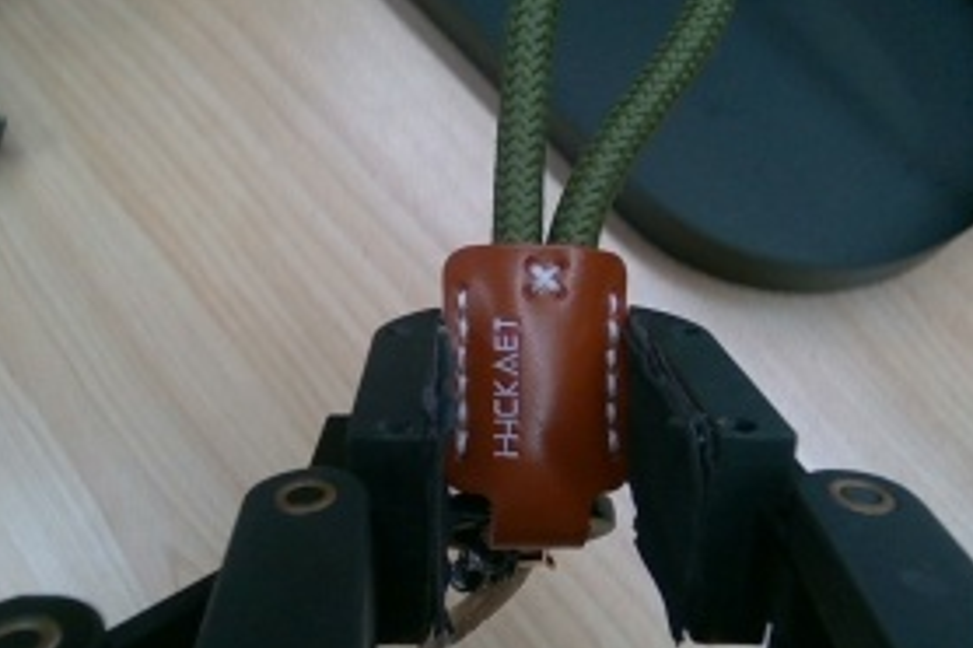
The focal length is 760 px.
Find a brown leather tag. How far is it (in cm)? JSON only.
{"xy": [530, 295], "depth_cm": 9.1}
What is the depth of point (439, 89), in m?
0.28
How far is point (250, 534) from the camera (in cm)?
6.5
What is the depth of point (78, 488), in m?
0.25
